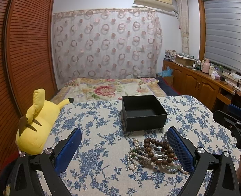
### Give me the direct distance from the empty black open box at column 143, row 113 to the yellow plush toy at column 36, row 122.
around 0.563 metres

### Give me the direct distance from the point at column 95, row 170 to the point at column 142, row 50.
around 2.254 metres

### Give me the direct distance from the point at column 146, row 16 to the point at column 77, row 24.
around 1.441 metres

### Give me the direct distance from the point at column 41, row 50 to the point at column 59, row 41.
around 1.177 metres

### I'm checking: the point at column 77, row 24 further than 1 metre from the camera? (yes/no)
yes

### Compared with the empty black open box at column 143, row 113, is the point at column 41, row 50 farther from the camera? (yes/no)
yes

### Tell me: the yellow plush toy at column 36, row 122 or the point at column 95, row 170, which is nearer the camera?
the point at column 95, row 170

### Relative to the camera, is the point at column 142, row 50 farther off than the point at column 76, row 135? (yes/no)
yes

